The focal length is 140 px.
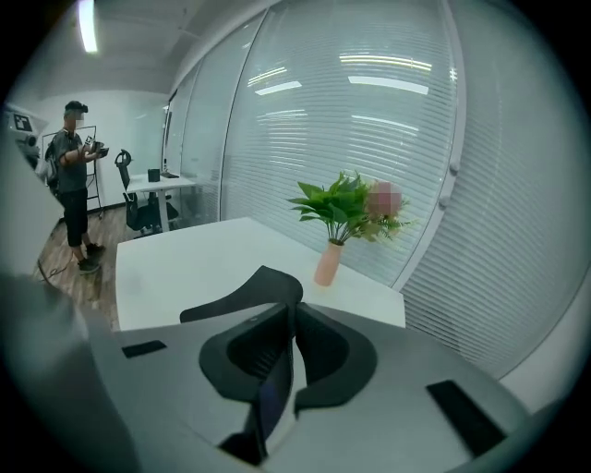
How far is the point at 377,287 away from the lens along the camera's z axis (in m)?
0.420

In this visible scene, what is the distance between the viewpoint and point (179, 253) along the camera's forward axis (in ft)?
1.214

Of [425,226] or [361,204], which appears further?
[425,226]

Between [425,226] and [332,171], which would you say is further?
[332,171]

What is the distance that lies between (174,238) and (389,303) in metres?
0.768

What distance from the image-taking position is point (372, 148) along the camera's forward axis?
1.249ft

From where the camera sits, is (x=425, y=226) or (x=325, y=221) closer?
(x=325, y=221)

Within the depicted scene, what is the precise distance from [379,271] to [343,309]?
23.3 cm

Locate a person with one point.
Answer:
[74, 175]

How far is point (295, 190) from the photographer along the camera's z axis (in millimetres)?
579

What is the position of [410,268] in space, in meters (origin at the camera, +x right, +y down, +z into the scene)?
(0.390, 0.113, 0.389)

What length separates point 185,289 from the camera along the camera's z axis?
0.271 metres

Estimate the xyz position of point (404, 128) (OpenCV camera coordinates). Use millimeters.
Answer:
(344, -333, 307)

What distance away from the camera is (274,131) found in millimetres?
561

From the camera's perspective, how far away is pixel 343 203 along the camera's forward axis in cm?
26.2

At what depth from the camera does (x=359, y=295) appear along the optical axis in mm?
380

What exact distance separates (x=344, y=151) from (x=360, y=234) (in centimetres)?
30.8

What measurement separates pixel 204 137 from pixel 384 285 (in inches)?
61.81
